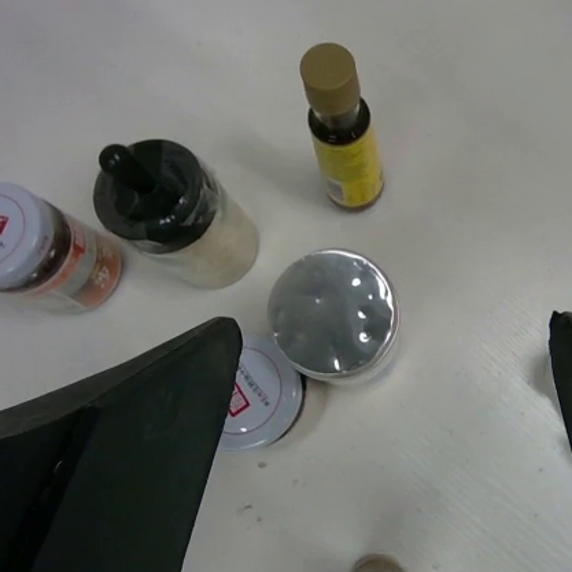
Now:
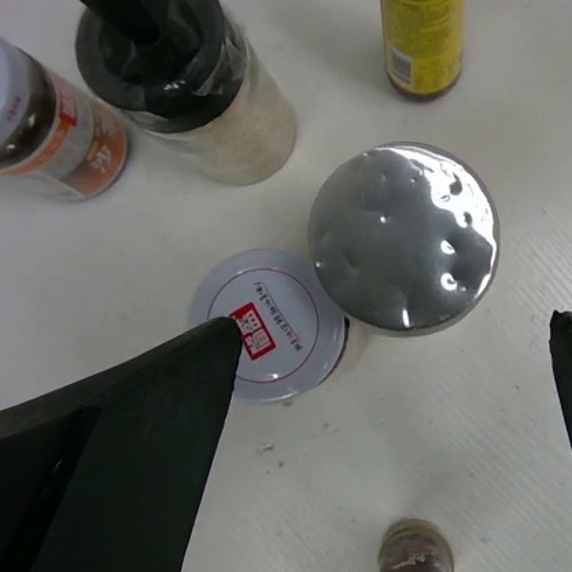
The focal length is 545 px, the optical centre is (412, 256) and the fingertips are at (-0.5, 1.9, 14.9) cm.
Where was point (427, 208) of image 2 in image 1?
[346, 291]
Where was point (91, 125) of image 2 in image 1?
[95, 251]
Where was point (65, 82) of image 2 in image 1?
[77, 222]
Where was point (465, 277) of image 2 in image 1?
[374, 333]
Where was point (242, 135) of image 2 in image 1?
[215, 249]
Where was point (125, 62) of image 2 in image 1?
[131, 206]
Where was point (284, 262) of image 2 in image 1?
[254, 342]
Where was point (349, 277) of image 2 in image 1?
[297, 341]
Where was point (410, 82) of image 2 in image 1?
[344, 199]
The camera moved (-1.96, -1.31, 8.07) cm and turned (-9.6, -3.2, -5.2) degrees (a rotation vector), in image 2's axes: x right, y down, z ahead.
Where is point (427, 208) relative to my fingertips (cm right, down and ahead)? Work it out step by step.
In image 1: (346, 291)
Lens distortion: small
Corrected for the turn = (346, 291) rotated by (9.6, 3.2, 5.2) degrees = (378, 195)
Shift in x = 378 - 427 = -49 px
Pixels from centre = 378 - 412 = -34 px
Depth = (focal length * move right - pixels from centre * move ahead) / shift = (545 * (-1.96) - (-34) * 8.07) / (-49) = (-1068.2 - (-274.38)) / (-49) = -793.82 / (-49) = 16.2 cm
Right of the camera = (x - centre x) * depth / focal length = (427 - 412) * 16.2 / 545 = 0.4 cm
Down from the camera = (y - centre y) * depth / focal length = (208 - 256) * 16.2 / 545 = -1.4 cm
Offset = (right, down, depth) - fingertips = (0.4, -1.4, 16.2) - (-0.5, 1.9, 14.9) = (0.9, -3.3, 1.3) cm
Between the fingers? no
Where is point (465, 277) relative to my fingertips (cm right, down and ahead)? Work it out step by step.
In image 1: (374, 333)
Lens distortion: small
Corrected for the turn = (374, 333) rotated by (9.6, 3.2, 5.2) degrees = (402, 239)
Shift in x = 402 - 465 = -63 px
Pixels from centre = 402 - 412 = -10 px
Depth = (focal length * move right - pixels from centre * move ahead) / shift = (545 * (-1.96) - (-10) * 8.07) / (-63) = (-1068.2 - (-80.7)) / (-63) = -987.5 / (-63) = 15.7 cm
Right of the camera = (x - centre x) * depth / focal length = (465 - 412) * 15.7 / 545 = 1.5 cm
Down from the camera = (y - centre y) * depth / focal length = (277 - 256) * 15.7 / 545 = 0.6 cm
Offset = (right, down, depth) - fingertips = (1.5, 0.6, 15.7) - (-0.5, 1.9, 14.9) = (2.0, -1.3, 0.8) cm
Between the fingers? maybe
